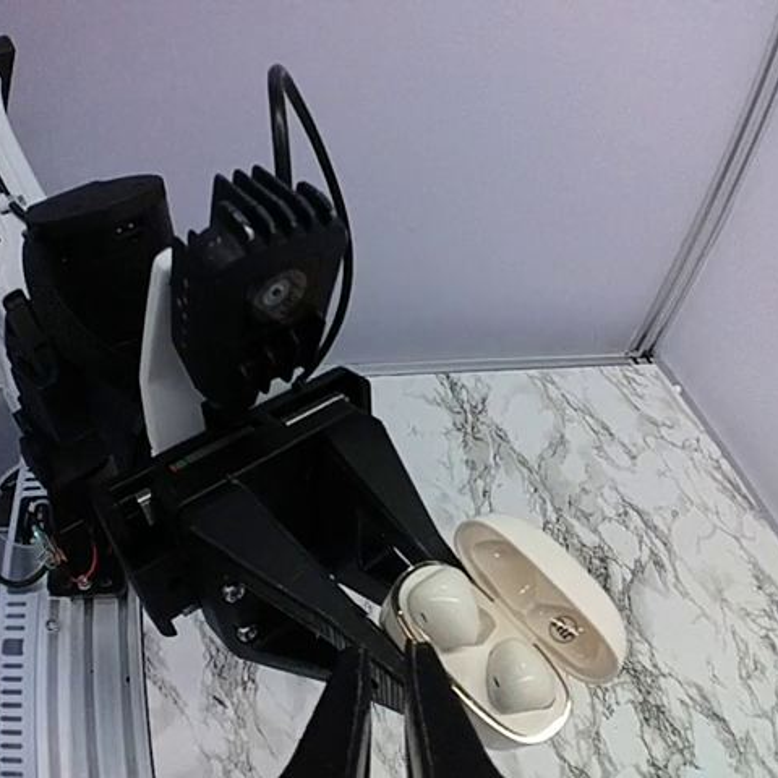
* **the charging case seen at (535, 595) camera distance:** 12.5 centimetres.
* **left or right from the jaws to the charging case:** Right.
